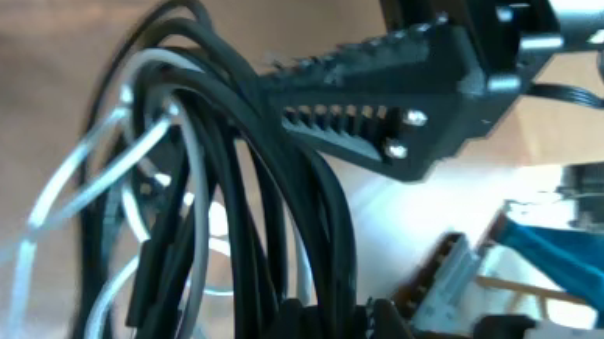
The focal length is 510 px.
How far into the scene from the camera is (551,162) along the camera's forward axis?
933mm

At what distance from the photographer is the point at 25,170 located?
0.313 metres

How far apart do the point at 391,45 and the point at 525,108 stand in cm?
86.3

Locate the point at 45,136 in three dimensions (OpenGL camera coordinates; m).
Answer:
(-0.157, 0.021, -0.322)

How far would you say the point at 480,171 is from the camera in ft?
2.548

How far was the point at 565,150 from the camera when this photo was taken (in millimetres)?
903

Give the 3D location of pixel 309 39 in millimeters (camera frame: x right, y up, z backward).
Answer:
(8, 132, -508)

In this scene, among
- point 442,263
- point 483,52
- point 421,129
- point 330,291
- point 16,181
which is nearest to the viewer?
point 330,291

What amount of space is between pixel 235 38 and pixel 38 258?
0.760 feet

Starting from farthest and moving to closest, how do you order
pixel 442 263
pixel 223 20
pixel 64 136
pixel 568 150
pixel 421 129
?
1. pixel 568 150
2. pixel 442 263
3. pixel 223 20
4. pixel 64 136
5. pixel 421 129

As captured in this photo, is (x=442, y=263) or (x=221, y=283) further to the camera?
(x=442, y=263)

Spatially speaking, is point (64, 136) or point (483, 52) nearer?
point (483, 52)

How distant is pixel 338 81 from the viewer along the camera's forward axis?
138 millimetres

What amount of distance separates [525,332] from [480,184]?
36.7 centimetres

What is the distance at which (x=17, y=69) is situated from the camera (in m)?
0.313

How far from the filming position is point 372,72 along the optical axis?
0.447 feet

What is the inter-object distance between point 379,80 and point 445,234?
582 millimetres

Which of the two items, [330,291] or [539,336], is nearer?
[330,291]

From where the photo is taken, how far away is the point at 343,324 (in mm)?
90

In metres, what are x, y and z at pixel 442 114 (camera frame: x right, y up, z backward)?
(0.039, 0.015, -0.138)

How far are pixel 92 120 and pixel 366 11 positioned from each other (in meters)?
0.359

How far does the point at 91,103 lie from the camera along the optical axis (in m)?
0.344
